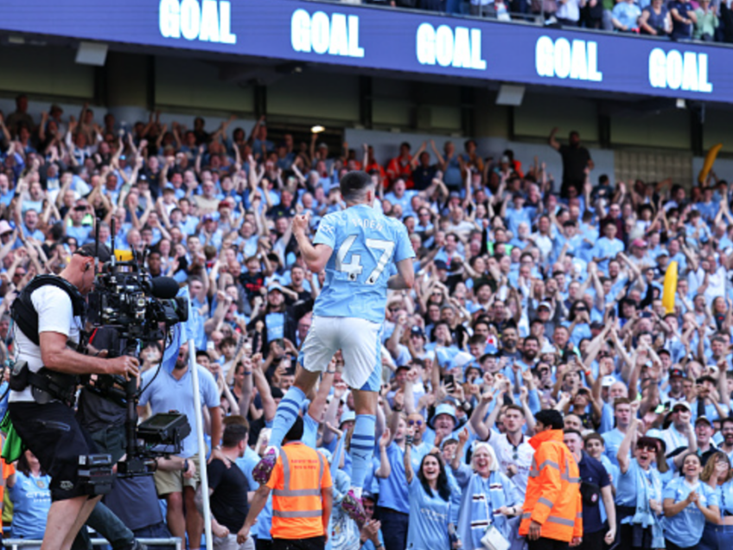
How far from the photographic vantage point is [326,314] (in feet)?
31.2

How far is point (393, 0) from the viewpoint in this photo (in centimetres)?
2348

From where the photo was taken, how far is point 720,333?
20.0 m

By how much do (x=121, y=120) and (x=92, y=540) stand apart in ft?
45.2

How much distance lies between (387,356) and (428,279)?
3.18 m

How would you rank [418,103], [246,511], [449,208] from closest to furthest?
[246,511], [449,208], [418,103]

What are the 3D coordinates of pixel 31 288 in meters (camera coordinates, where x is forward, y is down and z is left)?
(8.82, 0.08, 2.07)

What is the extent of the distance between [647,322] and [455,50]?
6.67 m

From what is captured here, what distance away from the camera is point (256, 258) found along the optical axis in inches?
723

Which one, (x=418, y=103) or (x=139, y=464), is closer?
(x=139, y=464)

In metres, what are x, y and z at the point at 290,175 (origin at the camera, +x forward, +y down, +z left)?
(22.71, -1.58, 1.22)

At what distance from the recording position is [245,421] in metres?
13.5

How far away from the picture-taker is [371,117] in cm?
2769

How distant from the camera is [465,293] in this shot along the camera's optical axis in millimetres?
19262

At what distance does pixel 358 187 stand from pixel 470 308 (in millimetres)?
9847

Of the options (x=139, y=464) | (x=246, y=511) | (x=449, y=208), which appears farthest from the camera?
(x=449, y=208)

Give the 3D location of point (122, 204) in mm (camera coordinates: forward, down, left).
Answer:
(19166, -946, 3278)

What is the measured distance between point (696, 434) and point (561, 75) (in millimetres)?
9884

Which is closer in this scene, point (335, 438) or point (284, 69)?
point (335, 438)

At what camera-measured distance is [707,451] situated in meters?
16.2

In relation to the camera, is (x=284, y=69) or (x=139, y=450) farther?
(x=284, y=69)

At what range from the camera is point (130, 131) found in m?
23.1

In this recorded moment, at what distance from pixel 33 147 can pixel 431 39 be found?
675cm
